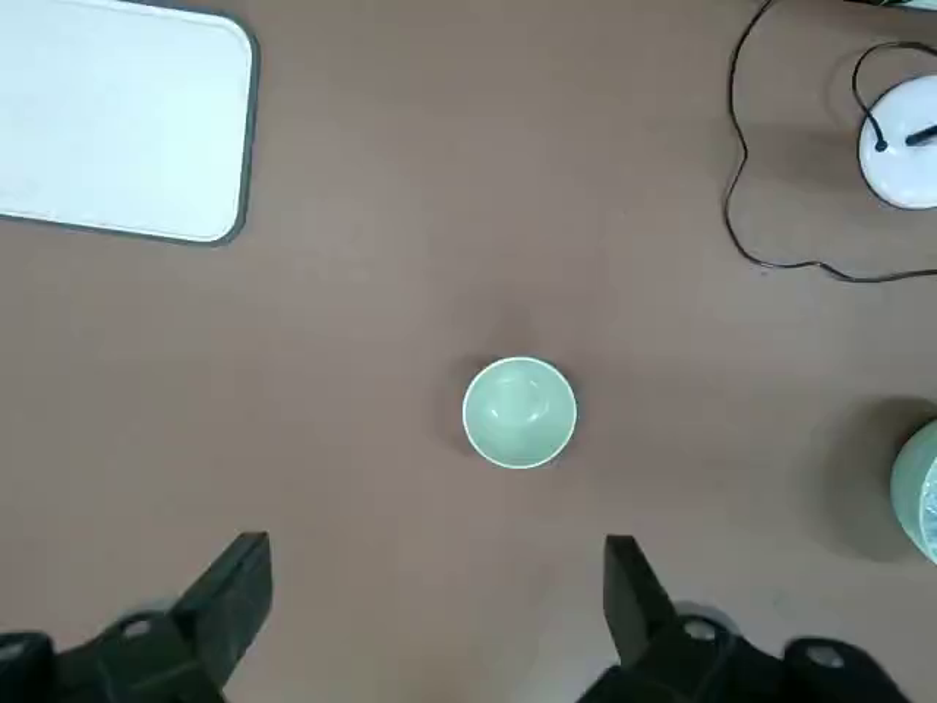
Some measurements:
The width of the small green bowl at (519, 406) is 0.122 m.
